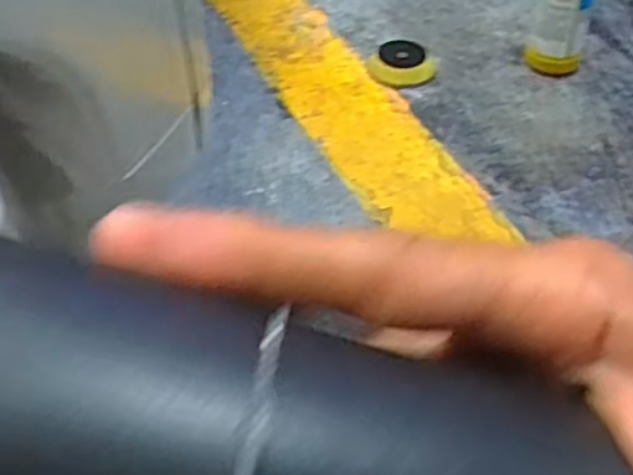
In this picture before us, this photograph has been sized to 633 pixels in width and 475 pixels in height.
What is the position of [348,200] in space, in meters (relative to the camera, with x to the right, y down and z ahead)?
(0.041, -0.048, 1.035)

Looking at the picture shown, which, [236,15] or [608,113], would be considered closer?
[608,113]

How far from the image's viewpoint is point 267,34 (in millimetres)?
1324

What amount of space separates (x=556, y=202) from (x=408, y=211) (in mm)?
188

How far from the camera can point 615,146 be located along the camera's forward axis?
3.533 ft

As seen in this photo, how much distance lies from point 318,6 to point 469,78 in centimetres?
31.1

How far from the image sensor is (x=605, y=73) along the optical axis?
1.191 metres

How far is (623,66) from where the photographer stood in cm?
118.7

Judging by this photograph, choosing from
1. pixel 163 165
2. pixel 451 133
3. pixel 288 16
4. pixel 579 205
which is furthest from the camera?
pixel 288 16

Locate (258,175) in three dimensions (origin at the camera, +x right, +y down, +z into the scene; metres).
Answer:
(-0.075, -0.081, 1.067)

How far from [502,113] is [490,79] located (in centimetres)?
7.1

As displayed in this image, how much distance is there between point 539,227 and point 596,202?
8.5 centimetres

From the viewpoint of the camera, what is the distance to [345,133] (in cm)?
112.6

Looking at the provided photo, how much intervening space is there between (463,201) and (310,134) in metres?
0.248

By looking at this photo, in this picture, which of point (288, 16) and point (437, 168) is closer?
point (437, 168)

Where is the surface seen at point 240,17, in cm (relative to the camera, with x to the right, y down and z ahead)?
(-12.8, -36.9, 137.1)

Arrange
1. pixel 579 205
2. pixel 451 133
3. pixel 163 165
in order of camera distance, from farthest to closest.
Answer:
pixel 451 133 > pixel 579 205 > pixel 163 165

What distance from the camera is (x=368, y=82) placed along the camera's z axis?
119.3 centimetres

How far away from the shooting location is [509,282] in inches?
6.00

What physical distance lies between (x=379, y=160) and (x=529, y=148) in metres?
0.209

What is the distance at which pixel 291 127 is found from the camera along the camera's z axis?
3.767 feet

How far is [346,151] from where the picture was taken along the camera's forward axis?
110.0 cm
